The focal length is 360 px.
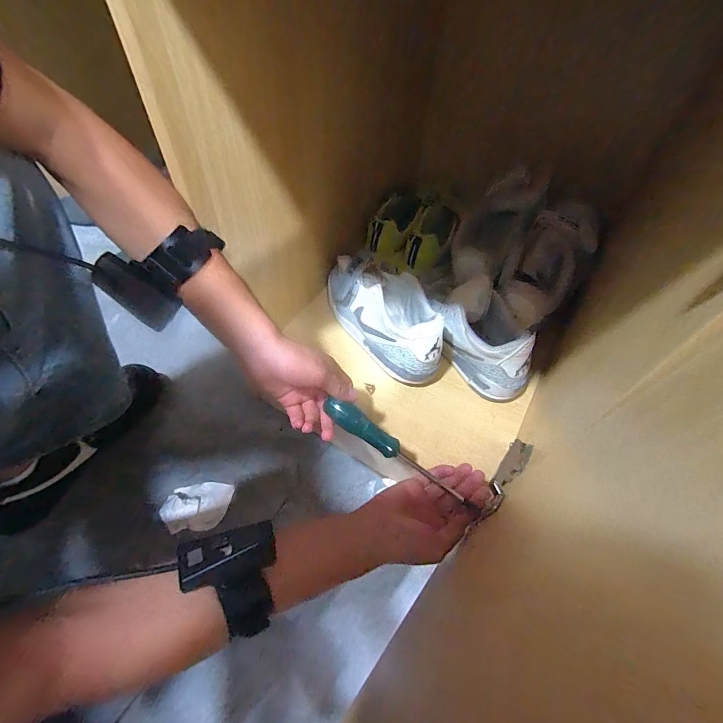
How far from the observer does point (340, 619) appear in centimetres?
43.9

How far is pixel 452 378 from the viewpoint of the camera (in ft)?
1.79

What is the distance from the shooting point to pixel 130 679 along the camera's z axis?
0.24 meters

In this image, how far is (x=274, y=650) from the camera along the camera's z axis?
421 millimetres

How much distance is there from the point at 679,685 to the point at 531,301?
45.7 cm

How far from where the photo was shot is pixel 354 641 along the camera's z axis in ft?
1.41

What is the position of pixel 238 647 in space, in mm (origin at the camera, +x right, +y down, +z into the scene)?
(-143, 330, 421)

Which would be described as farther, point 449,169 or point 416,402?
point 449,169

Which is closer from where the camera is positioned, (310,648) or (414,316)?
(310,648)

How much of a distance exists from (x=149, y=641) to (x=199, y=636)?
0.03 metres

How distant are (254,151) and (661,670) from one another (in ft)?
2.36

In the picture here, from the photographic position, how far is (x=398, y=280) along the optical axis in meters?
0.55

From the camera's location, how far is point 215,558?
0.27 m

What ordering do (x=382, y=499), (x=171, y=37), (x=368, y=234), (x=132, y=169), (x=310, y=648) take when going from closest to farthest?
(x=171, y=37)
(x=132, y=169)
(x=382, y=499)
(x=310, y=648)
(x=368, y=234)

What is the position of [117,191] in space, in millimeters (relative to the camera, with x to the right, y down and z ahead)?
(-202, -141, 301)

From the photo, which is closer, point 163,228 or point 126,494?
point 163,228

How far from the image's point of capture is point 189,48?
27.9 centimetres

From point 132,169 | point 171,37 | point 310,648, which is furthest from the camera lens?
point 310,648

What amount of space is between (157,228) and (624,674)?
69.2 cm

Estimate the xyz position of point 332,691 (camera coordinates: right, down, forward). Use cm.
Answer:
(-3.2, 36.7, 40.5)

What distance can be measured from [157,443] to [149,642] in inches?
14.62

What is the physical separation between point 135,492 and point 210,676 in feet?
0.87

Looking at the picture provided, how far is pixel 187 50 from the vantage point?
279 mm
